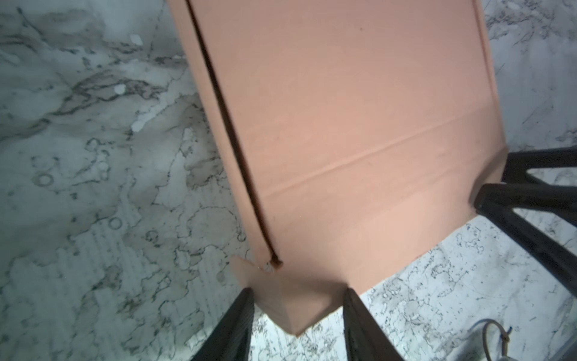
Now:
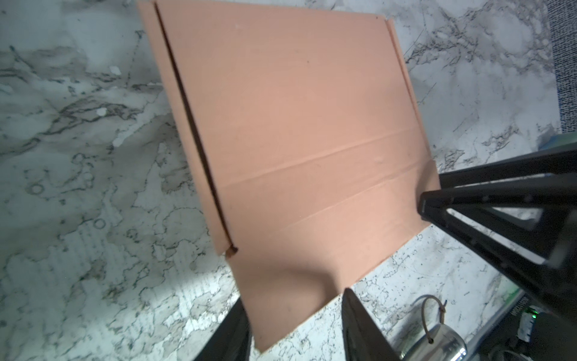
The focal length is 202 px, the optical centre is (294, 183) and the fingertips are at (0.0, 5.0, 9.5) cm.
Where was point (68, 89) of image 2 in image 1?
[83, 61]
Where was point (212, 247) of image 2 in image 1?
[244, 256]
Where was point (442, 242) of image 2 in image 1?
[506, 256]
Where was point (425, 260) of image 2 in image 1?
[485, 277]
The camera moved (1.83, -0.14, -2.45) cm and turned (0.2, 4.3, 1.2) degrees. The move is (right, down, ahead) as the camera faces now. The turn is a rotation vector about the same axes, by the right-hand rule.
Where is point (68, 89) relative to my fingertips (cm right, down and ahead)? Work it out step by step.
Match in image 1: (83, 61)
Lens distortion: small
Corrected for the turn = (83, 61) rotated by (-0.2, -4.3, -1.2) degrees = (46, 56)
Parallax in y = 56 − 89 = -33 px
Pixels from centre = 56 − 183 = -127 px
Depth = (focal length × move down − pixels from centre × move ahead) ÷ parallax = (202 × (-0.14) − (-127) × (-2.45)) ÷ (-33) = (-28.28 − 311.15) ÷ (-33) = -339.43 ÷ (-33) = 10.3 cm
Right of the camera ≈ -11.6 cm
Down from the camera ≈ -4.5 cm
From the fingertips = (right, down, depth) − fingertips = (-11.6, -4.5, 10.3) − (0.0, 5.0, 9.5) = (-11.6, -9.5, 0.8) cm
Between the fingers? no
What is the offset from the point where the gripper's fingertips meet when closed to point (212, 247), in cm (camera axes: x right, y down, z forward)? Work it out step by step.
Match in image 1: (244, 256)
Lens distortion: small
Corrected for the turn = (244, 256) rotated by (-0.2, -4.3, -1.2) degrees = (229, 260)
Parallax in x = 229 − 212 = 17 px
Pixels from centre = 229 − 294 = -65 px
Depth = (focal length × move right − pixels from centre × move ahead) ÷ parallax = (202 × 1.83 − (-65) × (-2.45)) ÷ 17 = (369.66 − 159.25) ÷ 17 = 210.41 ÷ 17 = 12.4 cm
Right of the camera ≈ -5.1 cm
Down from the camera ≈ 3.7 cm
From the fingertips = (right, down, depth) − fingertips = (-5.1, 3.7, 12.4) − (0.0, 5.0, 9.5) = (-5.1, -1.3, 2.9) cm
Between the fingers? no
